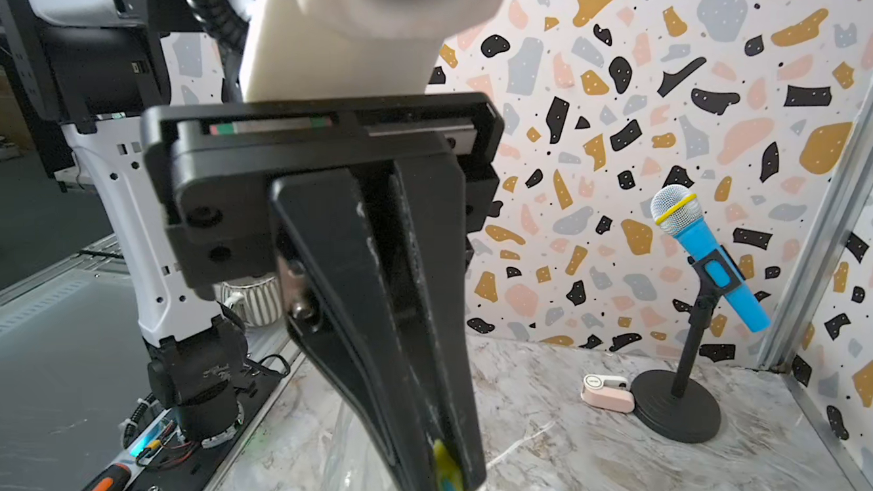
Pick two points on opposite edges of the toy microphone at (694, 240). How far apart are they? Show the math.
True size ~ 16.8 cm
Edges: (663, 188), (744, 323)
Apparent size = sqrt((744 - 663)**2 + (323 - 188)**2) = 157 px
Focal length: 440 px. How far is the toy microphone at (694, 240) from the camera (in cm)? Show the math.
Depth = focal length * true size / apparent size = 440 * 16.8 / 157 = 47.1 cm
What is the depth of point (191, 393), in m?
0.458
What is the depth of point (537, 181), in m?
0.671
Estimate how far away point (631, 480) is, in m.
0.501
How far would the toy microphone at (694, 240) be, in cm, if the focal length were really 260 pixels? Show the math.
Depth = focal length * true size / apparent size = 260 * 16.8 / 157 = 27.8 cm
